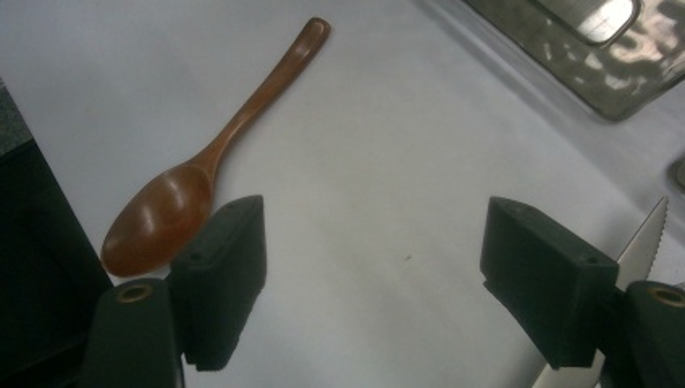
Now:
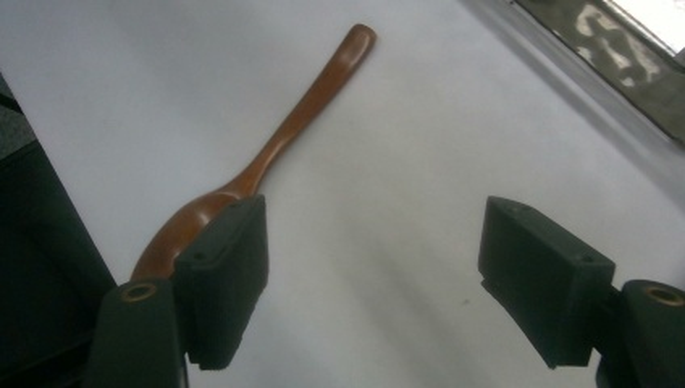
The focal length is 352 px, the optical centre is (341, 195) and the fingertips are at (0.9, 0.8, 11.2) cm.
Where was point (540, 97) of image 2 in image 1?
[477, 77]
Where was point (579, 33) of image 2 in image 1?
[509, 19]
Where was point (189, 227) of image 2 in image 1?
[160, 196]
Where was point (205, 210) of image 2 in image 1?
[174, 180]
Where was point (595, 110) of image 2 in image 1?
[526, 87]
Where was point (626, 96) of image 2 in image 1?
[553, 73]
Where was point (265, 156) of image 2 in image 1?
[228, 132]
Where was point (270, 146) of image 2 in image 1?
[233, 123]
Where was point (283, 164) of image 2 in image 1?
[245, 140]
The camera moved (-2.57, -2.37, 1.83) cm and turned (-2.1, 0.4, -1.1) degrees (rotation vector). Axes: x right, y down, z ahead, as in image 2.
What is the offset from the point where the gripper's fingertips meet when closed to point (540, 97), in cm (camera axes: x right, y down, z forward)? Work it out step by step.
Same point in image 1: (477, 77)
Lens distortion: small
With the camera's turn undone = (477, 77) rotated by (2.1, -0.4, 1.1) degrees = (478, 65)
Disparity in x = 478 - 540 = -62 px
Pixels from centre = 478 - 341 = 137 px
Depth = (focal length · move right - pixels from centre · move ahead) / disparity = (352 · (-2.57) - 137 · 1.83) / (-62) = (-904.64 - 250.71) / (-62) = -1155.35 / (-62) = 18.6 cm
Right of the camera = (x - centre x) · depth / focal length = (540 - 341) · 18.6 / 352 = 10.5 cm
Down from the camera = (y - centre y) · depth / focal length = (97 - 195) · 18.6 / 352 = -5.2 cm
Offset = (right, down, depth) - fingertips = (10.5, -5.2, 18.6) - (0.9, 0.8, 11.2) = (9.6, -6.0, 7.4) cm
Between the fingers? no
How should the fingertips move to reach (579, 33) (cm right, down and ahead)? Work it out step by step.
Same point in image 1: (509, 19)
Lens distortion: small
With the camera's turn undone = (509, 19) rotated by (2.1, -0.4, 1.1) degrees = (513, 7)
Disparity in x = 513 - 579 = -66 px
Pixels from centre = 513 - 341 = 172 px
Depth = (focal length · move right - pixels from centre · move ahead) / disparity = (352 · (-2.57) - 172 · 1.83) / (-66) = (-904.64 - 314.76) / (-66) = -1219.4 / (-66) = 18.5 cm
Right of the camera ≈ 12.7 cm
Down from the camera ≈ -8.6 cm
Offset = (right, down, depth) - fingertips = (12.7, -8.6, 18.5) - (0.9, 0.8, 11.2) = (11.8, -9.4, 7.3) cm
Between the fingers? no
